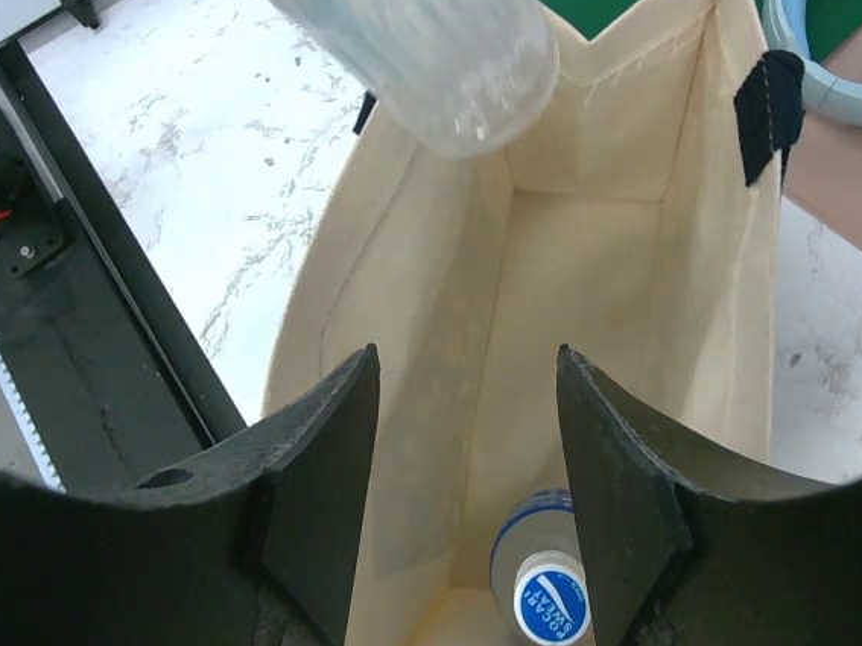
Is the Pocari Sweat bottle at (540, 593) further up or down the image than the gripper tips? The Pocari Sweat bottle at (540, 593) is further down in the image.
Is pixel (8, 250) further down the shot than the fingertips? No.
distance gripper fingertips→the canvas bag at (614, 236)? 13.3 in.
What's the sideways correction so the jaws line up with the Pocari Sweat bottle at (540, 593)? 1.0 in right, more or less.
